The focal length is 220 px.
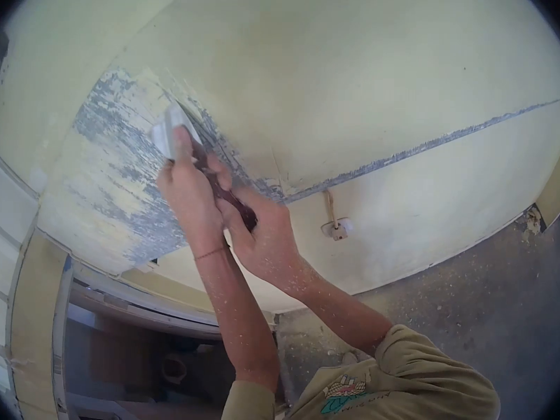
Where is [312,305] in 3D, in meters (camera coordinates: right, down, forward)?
(0.041, 0.120, 0.251)

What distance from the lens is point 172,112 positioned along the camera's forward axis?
8.12 inches

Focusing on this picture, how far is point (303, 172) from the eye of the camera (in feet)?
1.025

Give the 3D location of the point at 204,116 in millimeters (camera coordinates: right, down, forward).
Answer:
(-86, -109, 222)

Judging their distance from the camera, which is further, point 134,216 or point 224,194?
point 134,216

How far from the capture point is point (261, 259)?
0.221 metres

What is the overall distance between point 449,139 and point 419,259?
39.79 inches

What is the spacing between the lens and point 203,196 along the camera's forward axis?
0.202 metres

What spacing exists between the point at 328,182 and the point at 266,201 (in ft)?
0.472

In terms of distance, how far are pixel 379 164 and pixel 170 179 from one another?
0.963 feet

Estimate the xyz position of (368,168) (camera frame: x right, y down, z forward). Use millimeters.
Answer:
(138, -65, 314)

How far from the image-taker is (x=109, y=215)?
33.2 centimetres

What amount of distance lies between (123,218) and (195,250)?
0.852 ft

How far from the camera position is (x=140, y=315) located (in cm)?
78.2

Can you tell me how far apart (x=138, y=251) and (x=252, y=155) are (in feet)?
1.326

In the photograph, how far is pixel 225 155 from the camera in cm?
27.2

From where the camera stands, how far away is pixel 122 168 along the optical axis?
0.833 feet

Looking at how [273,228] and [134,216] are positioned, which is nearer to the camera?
[273,228]

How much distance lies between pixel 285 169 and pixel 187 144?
14.3cm

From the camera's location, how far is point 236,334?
0.797 feet
